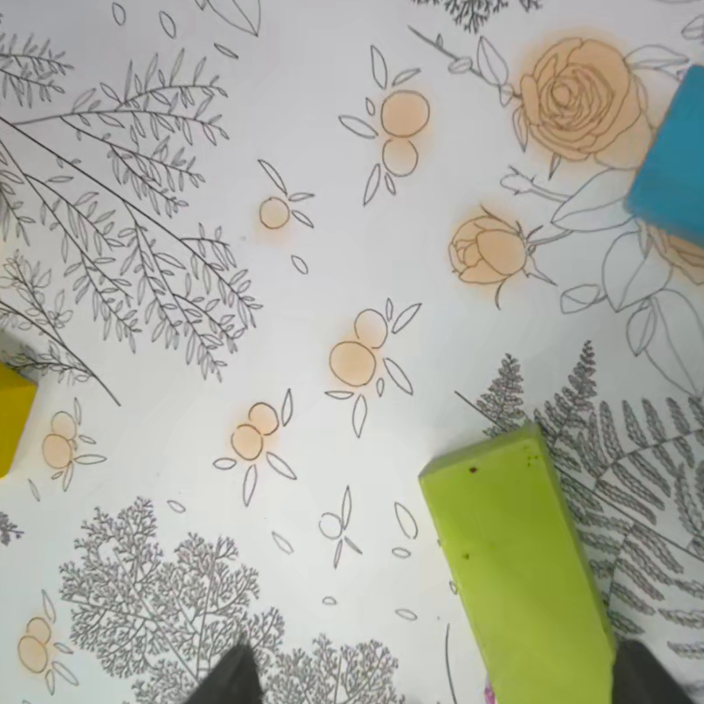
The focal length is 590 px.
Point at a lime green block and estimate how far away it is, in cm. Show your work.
Position in the image: (492, 487)
Opposite edges: (463, 603), (585, 559)
Span in pixels = sqrt((585 - 463)^2 + (603 - 559)^2) = 130 px
Real span ≈ 3.0 cm
Distance = focal length * real span / span in pixels = 590 * 3.0 / 130 = 13.6 cm
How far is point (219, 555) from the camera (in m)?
0.164
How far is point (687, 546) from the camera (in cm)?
14.0
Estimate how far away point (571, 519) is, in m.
0.136
